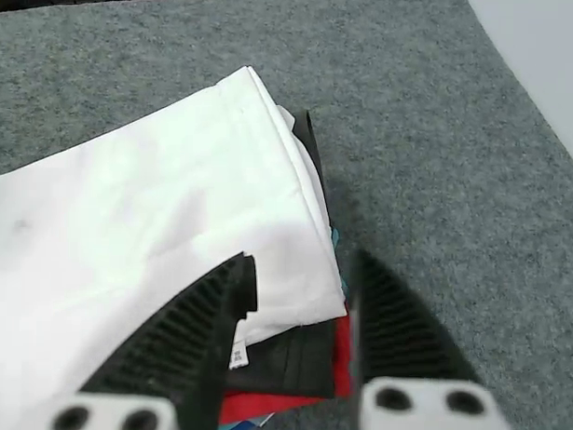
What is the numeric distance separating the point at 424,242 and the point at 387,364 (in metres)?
0.249

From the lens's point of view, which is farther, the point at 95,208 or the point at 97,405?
the point at 95,208

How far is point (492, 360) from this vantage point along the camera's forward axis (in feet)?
0.960

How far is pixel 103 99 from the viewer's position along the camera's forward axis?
12.54 inches

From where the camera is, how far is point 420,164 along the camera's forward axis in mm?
353

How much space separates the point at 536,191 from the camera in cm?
36.2

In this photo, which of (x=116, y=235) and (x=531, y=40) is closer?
(x=116, y=235)

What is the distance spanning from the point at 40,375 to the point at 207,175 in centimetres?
13.3

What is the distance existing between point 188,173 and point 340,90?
17.8 centimetres

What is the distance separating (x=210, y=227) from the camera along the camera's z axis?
0.762 feet

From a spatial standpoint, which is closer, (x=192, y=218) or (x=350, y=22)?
(x=192, y=218)

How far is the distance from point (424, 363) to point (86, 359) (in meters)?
0.180

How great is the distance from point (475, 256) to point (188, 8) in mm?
317

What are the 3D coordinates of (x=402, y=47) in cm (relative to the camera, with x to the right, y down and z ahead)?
(11.2, -16.0, 40.4)

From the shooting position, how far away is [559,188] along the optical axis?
0.368 m

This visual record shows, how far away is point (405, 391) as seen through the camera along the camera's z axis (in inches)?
3.11

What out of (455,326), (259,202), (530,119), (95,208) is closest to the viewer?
(259,202)

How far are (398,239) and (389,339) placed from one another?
0.762 feet

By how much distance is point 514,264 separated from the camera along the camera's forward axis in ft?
1.073

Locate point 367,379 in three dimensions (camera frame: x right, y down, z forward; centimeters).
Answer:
(1.6, 3.2, 8.3)

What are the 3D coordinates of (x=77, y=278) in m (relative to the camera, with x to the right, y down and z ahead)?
(-0.118, 0.036, 0.240)

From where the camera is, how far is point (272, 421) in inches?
9.90

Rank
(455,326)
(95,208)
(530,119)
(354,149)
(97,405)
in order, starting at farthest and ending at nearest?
(530,119), (354,149), (455,326), (95,208), (97,405)
